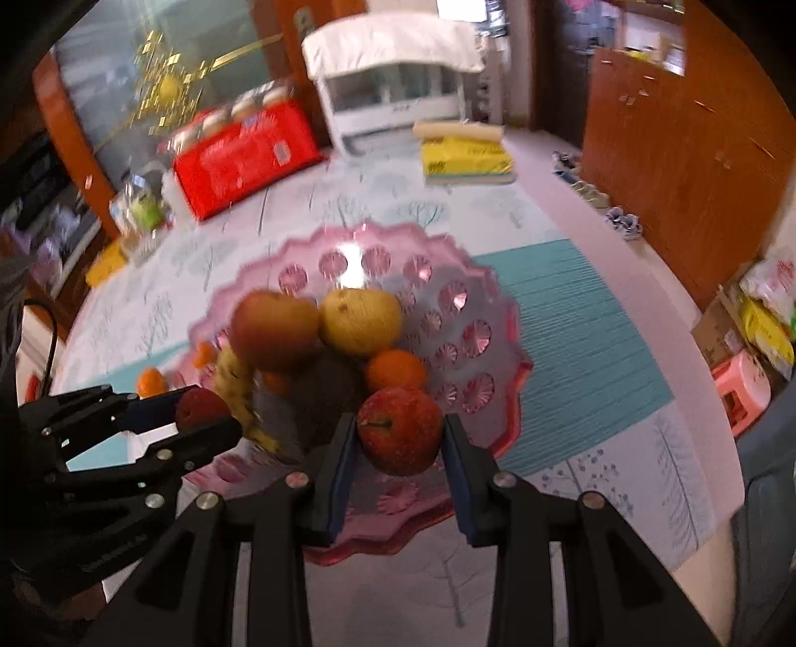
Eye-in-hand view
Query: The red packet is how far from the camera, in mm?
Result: 461 millimeters
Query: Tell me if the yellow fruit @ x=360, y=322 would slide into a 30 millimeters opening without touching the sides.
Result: no
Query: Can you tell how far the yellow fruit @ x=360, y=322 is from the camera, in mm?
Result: 209 millimeters
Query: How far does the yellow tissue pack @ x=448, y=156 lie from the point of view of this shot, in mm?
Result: 379 millimeters
